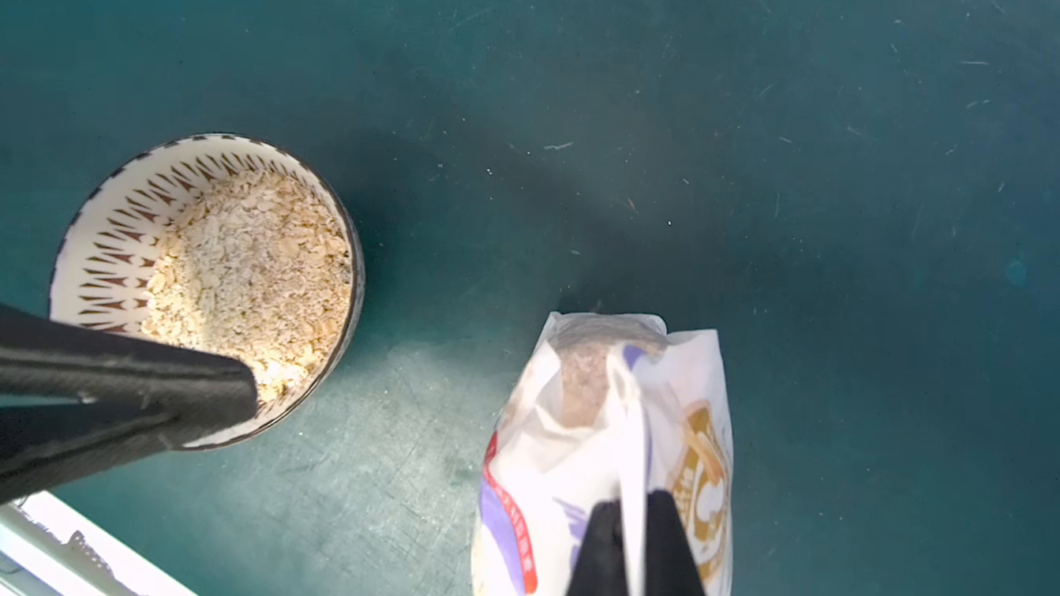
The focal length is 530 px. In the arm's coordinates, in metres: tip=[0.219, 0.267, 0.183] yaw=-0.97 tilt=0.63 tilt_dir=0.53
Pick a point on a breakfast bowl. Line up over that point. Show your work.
Breakfast bowl: pixel (99, 223)
Where the gripper would land: (594, 411)
Gap right in the picture: about -0.200 m
Gap up in the picture: about 0.074 m
Picture right, in the arm's axes = (cos(yaw), sin(yaw)) = (cos(-0.97), sin(-0.97)) = (0.565, -0.825)
Picture up, in the arm's axes = (-sin(yaw), cos(yaw)) = (0.825, 0.565)
Move = gap right * picture right + gap up * picture up = -0.200 * (0.565, -0.825) + 0.074 * (0.825, 0.565) = (-0.052, 0.207) m
Target = tip + move = (0.219, 0.267) + (-0.052, 0.207) = (0.167, 0.474) m
Length of the move = sqrt((-0.052)^2 + 0.207^2) = 0.213 m
Lined up already (within 0.02 m)? 0.213 >= 0.02, so no
